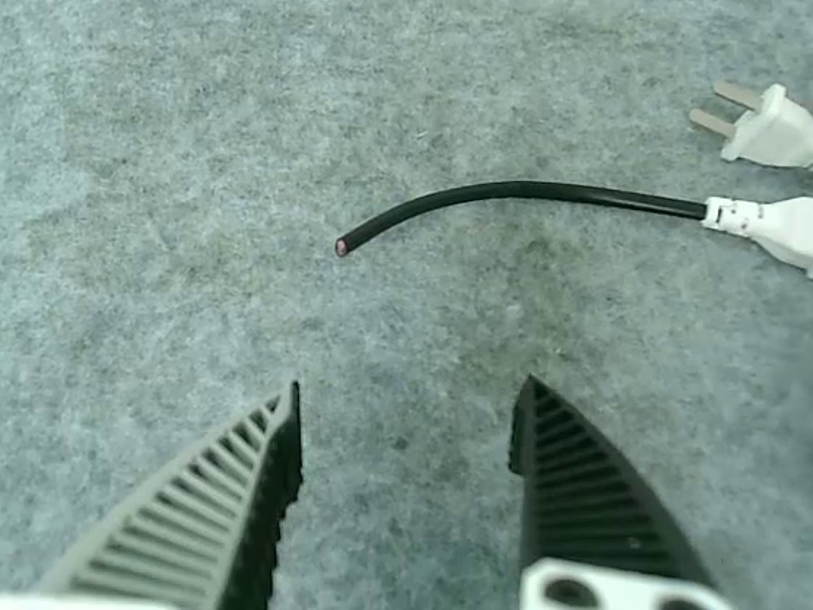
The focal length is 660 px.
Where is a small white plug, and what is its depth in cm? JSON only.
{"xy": [778, 133], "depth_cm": 20.1}
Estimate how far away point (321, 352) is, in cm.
18.5
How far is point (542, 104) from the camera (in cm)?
22.3
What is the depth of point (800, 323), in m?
0.191
